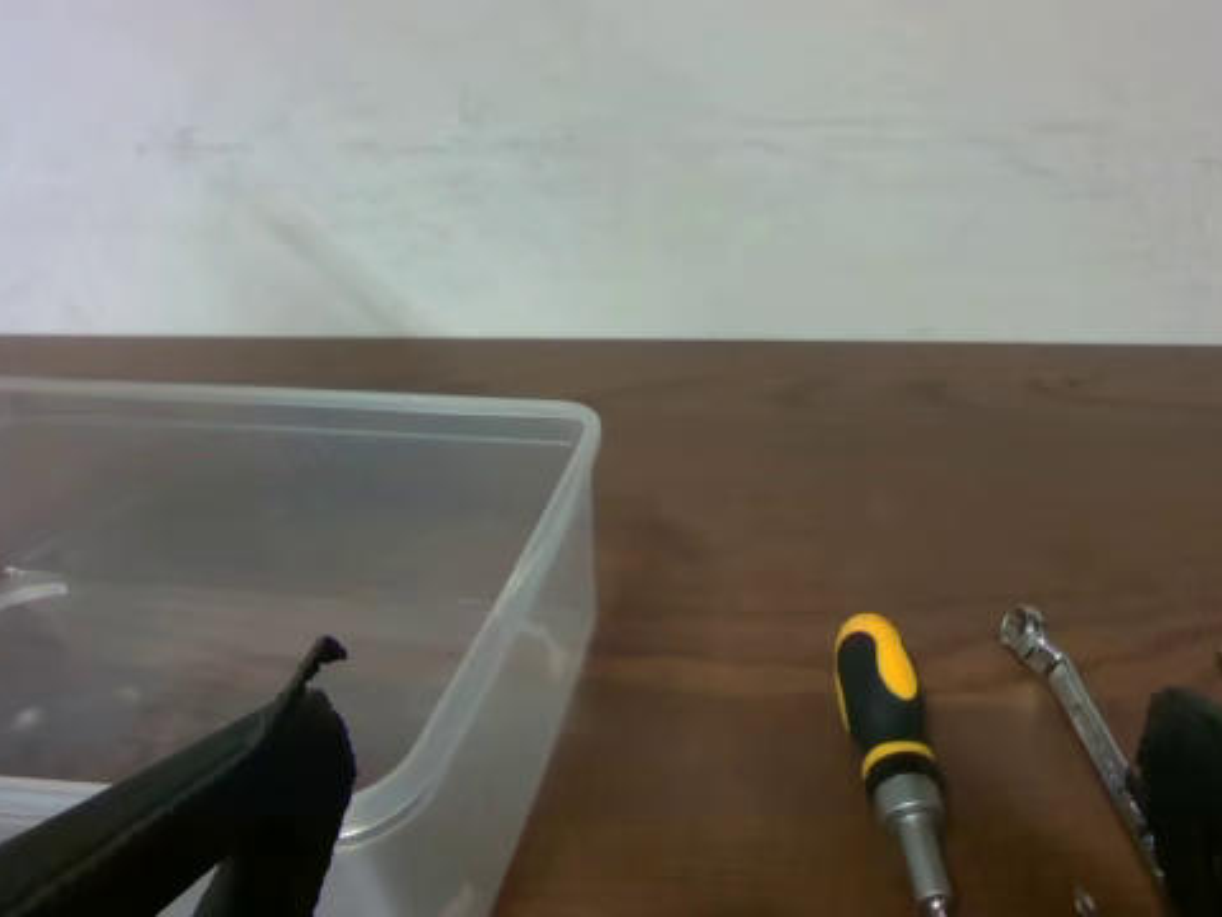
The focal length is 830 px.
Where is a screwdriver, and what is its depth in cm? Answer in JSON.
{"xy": [877, 678], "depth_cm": 28.9}
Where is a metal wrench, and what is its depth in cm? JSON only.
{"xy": [1024, 635], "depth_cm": 33.9}
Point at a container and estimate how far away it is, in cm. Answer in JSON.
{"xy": [179, 526], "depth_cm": 33.5}
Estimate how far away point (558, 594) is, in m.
0.263
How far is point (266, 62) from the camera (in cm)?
53.8
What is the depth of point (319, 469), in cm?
30.2
